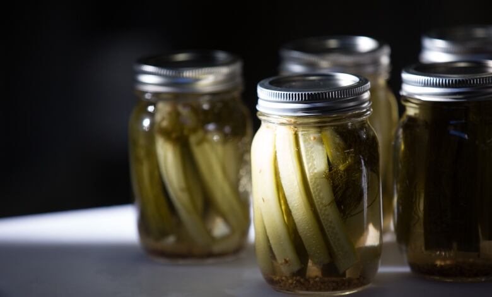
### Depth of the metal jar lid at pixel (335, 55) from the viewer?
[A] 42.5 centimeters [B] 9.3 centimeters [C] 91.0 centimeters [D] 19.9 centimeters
C

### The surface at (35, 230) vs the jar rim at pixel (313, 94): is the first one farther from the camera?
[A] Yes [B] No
A

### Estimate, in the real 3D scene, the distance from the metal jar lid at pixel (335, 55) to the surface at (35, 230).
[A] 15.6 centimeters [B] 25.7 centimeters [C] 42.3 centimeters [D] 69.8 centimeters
B

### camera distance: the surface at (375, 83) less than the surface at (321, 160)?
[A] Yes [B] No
B

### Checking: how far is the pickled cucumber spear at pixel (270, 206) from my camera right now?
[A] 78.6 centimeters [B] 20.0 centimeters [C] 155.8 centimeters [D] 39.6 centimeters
A

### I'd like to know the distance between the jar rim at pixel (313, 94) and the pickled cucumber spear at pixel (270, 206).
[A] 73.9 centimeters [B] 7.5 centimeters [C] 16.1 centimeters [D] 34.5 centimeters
B

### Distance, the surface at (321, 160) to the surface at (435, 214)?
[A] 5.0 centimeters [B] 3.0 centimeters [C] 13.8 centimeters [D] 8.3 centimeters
D

